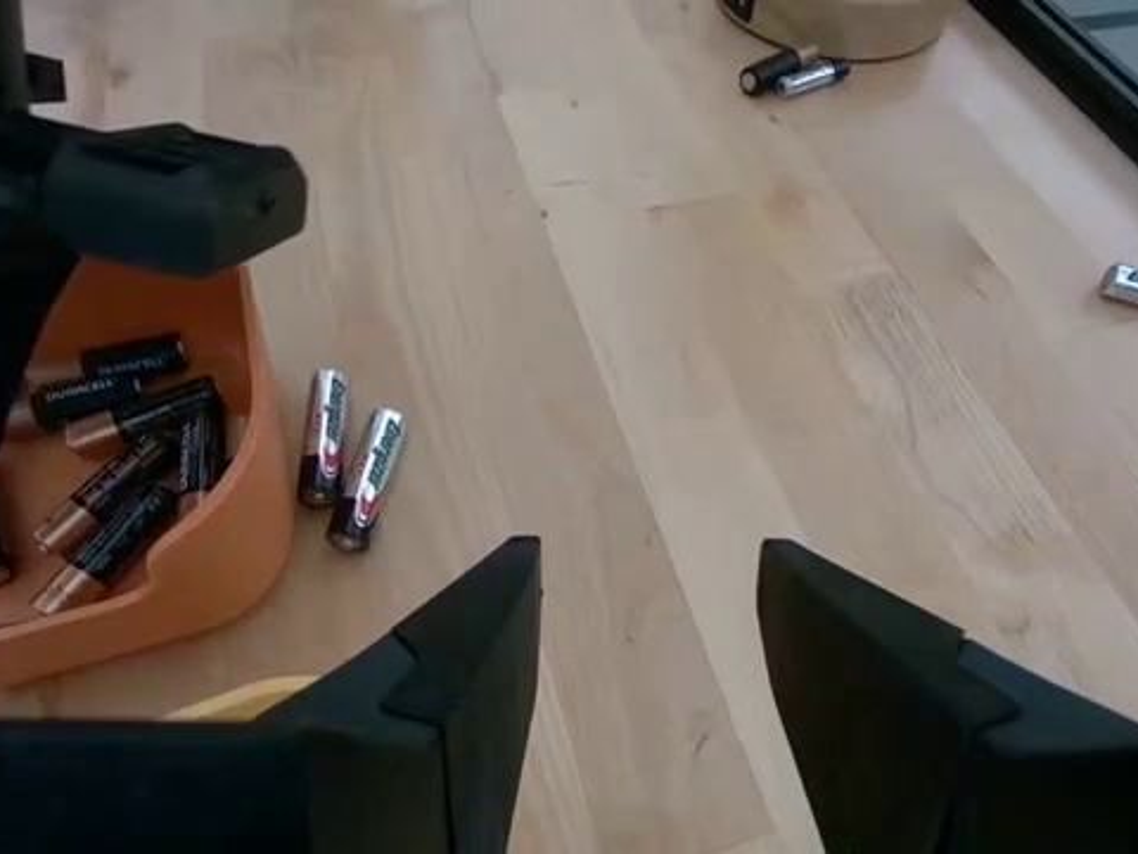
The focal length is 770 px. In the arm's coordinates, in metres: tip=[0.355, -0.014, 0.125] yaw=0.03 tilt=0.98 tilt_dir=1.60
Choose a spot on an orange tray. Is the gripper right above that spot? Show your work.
Orange tray: pixel (212, 568)
Going straight down, the gripper lands at: (628, 766)
Gap right in the image ≈ -0.108 m
Gap up in the image ≈ 0.038 m
Image right, in the arm's axes = (cos(yaw), sin(yaw)) = (cos(0.03), sin(0.03)) = (1.000, 0.030)
Image up, in the arm's axes = (-sin(yaw), cos(yaw)) = (-0.030, 1.000)
Move = gap right × image right + gap up × image up = -0.108 × (1.000, 0.030) + 0.038 × (-0.030, 1.000) = (-0.109, 0.035) m
New position = tip + move = (0.355, -0.014) + (-0.109, 0.035) = (0.246, 0.021) m
Distance to move = √((-0.109)² + 0.035²) = 0.114 m
Lined up (within 0.02 m)? 0.114 ≥ 0.02, so no
